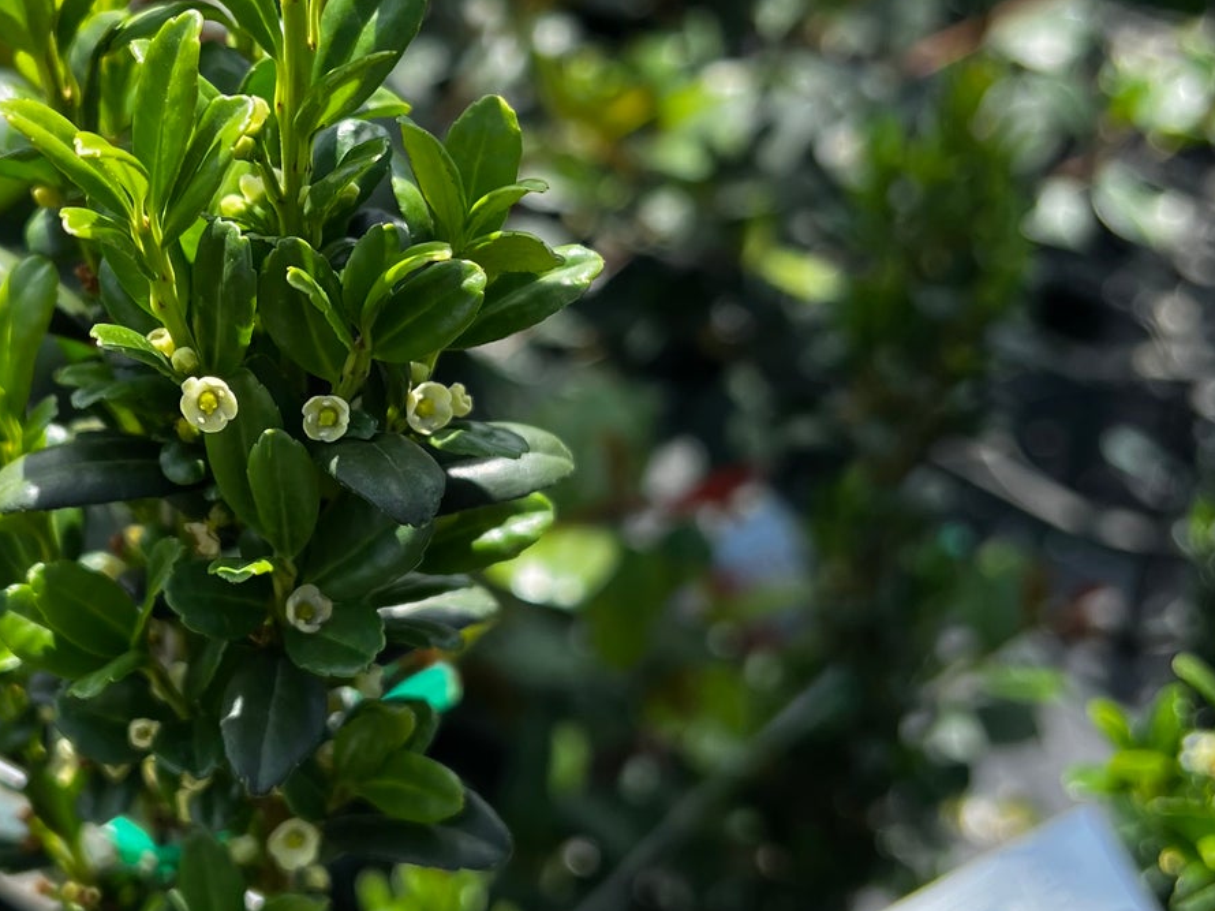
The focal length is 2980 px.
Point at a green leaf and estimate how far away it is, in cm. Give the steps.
Position in the image: (167, 101)
Opposite edges: (156, 209), (178, 14)
Size in the image = sqrt((178 - 156)^2 + (209 - 14)^2) = 196 px
Real size: about 2.5 cm
Depth = focal length * real size / size in the image = 2980 * 2.5 / 196 = 38.0 cm
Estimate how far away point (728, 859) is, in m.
0.716
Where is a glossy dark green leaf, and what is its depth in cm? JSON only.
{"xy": [77, 477], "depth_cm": 39.4}
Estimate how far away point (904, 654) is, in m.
0.681
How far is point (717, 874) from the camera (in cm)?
71.5
